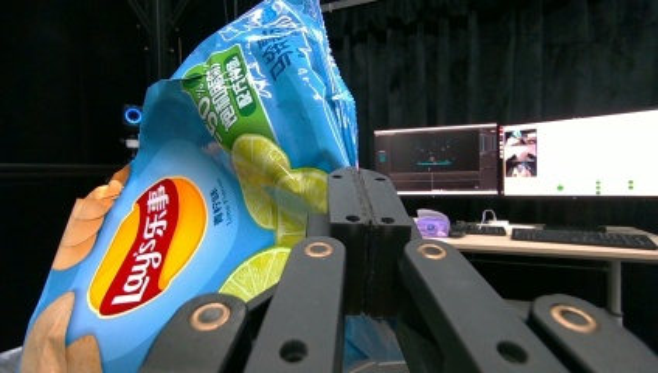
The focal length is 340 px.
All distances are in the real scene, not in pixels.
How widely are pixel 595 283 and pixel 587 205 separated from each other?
36.4cm

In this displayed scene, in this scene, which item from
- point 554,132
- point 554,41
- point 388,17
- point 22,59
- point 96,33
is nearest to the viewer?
point 22,59

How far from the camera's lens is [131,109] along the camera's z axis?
1.260 m

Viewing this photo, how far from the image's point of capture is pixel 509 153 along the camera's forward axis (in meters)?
1.589

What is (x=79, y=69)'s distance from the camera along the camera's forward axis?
1141 millimetres

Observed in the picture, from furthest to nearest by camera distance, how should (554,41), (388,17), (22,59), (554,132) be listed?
(388,17)
(554,41)
(554,132)
(22,59)

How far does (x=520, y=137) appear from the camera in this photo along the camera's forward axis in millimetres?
1560

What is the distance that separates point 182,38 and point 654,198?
2004mm

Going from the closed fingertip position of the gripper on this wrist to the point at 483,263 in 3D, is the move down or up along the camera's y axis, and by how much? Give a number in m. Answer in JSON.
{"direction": "down", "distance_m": 0.391}

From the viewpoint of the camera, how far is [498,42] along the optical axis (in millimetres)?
1782

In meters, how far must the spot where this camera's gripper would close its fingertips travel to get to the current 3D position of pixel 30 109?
1.311

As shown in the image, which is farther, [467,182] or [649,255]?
[467,182]

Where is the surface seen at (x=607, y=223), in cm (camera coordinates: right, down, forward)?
(134.0, 17.6, 160.6)

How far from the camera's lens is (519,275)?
1680 millimetres

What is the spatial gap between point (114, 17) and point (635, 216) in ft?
7.829

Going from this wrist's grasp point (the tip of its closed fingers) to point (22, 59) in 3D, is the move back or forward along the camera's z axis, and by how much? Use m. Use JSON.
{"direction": "forward", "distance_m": 0.894}

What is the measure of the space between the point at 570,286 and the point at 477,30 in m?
1.382

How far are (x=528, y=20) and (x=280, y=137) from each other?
2.081 meters

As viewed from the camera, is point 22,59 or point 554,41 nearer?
point 22,59

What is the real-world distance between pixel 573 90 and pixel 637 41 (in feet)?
1.065

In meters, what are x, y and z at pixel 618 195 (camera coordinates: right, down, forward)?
(1.178, 0.036, 1.359)

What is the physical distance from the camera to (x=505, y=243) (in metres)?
1.310

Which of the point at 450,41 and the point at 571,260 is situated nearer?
the point at 571,260

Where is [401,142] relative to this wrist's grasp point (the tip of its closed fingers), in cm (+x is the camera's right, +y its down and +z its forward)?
(37.0, -23.6, 164.8)

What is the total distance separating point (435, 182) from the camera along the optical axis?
1.706 meters

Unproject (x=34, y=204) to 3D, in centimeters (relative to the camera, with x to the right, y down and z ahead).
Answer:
(-92.2, 5.7, 105.2)

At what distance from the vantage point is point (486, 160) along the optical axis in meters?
1.620
